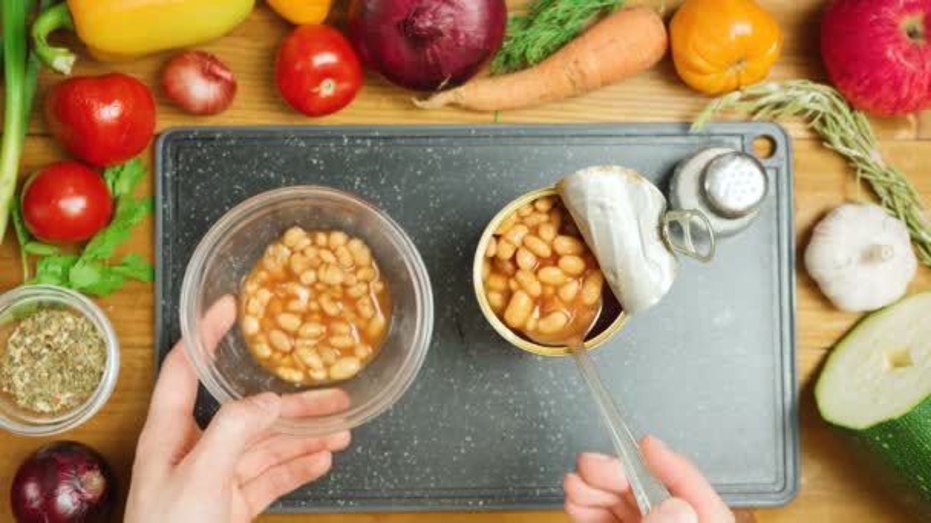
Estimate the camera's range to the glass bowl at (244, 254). It's roughly 0.836 metres from the lens.
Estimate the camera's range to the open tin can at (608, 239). It's roughly 0.777 metres from the lens.
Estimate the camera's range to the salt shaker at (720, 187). It's roughly 0.823 metres from the lens.
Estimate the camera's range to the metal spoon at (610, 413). It's roughly 0.785 metres from the lens.
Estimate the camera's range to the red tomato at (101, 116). It's roughly 0.820 metres from the lens.
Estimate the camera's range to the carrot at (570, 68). It's roughly 0.857 metres from the lens.
